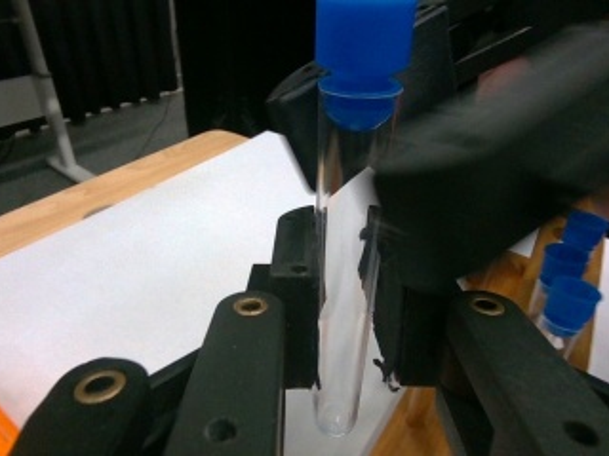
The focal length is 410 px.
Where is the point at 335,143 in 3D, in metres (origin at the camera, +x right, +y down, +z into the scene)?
(0.005, -0.013, 0.066)

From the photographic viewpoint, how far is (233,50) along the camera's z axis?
49.33 inches

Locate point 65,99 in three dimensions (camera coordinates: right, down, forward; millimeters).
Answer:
(-1170, -630, 2013)

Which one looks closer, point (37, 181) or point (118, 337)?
point (118, 337)

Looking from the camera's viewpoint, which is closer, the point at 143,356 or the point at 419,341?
the point at 419,341

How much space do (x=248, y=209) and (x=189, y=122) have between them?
118.5 centimetres

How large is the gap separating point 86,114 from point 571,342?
242.0cm

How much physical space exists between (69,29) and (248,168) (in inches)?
76.72

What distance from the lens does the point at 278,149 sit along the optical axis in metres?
0.53

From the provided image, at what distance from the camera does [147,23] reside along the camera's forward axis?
2.21m

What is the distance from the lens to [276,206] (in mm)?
420

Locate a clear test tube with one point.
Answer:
(339, 285)

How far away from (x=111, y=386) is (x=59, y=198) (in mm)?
459

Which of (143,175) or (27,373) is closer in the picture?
(27,373)

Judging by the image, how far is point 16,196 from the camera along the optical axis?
5.077 feet

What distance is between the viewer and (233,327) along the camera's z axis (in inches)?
2.53

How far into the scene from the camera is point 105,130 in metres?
2.08

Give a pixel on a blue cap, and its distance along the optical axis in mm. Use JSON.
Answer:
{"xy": [362, 48], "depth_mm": 56}

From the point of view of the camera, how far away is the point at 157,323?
286 millimetres
